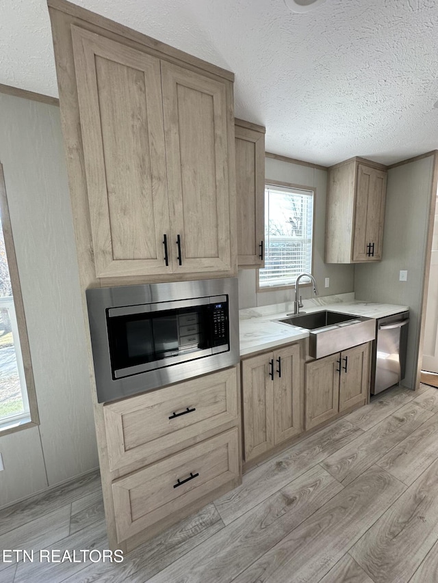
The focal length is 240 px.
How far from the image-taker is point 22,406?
1591 mm

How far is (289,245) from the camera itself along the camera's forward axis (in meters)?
2.62

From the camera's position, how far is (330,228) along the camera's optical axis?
2.76m

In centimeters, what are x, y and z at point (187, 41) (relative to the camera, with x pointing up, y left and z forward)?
(116, 15, 111)

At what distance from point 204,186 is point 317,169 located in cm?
200

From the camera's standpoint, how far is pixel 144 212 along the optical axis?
3.75 ft

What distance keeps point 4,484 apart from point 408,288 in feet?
12.8

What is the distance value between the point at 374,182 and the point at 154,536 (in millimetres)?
3585

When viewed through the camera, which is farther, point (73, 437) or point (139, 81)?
point (73, 437)

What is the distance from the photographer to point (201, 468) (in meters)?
1.43

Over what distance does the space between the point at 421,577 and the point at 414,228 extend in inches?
109

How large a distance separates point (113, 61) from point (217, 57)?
52 centimetres

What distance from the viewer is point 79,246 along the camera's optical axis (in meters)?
1.04

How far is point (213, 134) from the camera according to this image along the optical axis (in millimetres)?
1287

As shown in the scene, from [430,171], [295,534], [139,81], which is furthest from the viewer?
[430,171]

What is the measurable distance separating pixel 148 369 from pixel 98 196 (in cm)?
84

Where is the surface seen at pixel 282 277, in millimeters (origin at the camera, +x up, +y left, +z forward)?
(149, -697, 2609)

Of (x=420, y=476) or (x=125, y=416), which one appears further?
(x=420, y=476)

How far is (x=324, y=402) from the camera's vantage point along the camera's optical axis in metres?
2.11

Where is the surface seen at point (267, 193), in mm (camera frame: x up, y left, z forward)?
(983, -491, 2406)

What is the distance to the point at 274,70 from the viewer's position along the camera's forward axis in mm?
1290

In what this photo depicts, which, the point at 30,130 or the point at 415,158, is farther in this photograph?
the point at 415,158

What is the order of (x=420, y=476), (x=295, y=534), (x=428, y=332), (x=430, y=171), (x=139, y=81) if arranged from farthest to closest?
1. (x=428, y=332)
2. (x=430, y=171)
3. (x=420, y=476)
4. (x=295, y=534)
5. (x=139, y=81)
